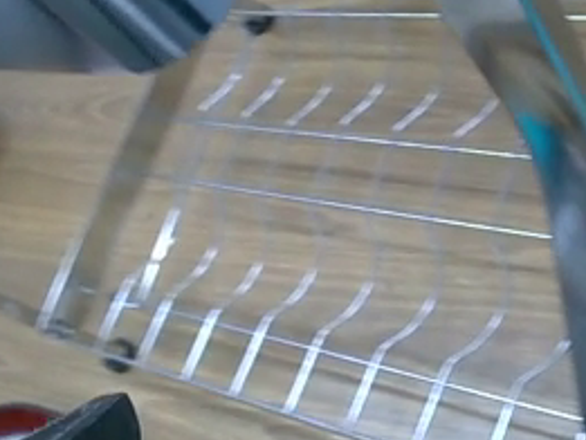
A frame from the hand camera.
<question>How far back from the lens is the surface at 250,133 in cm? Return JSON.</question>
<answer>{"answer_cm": 62.7}</answer>
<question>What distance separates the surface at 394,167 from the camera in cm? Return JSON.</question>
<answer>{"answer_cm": 54.4}</answer>
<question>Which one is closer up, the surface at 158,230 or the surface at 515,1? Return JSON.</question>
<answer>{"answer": "surface at 515,1"}</answer>
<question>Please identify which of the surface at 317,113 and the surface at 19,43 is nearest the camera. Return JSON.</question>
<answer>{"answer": "surface at 19,43"}</answer>
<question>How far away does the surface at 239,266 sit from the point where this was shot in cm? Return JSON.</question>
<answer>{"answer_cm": 58.0}</answer>
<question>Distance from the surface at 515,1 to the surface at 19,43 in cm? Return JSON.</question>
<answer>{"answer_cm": 8.4}</answer>
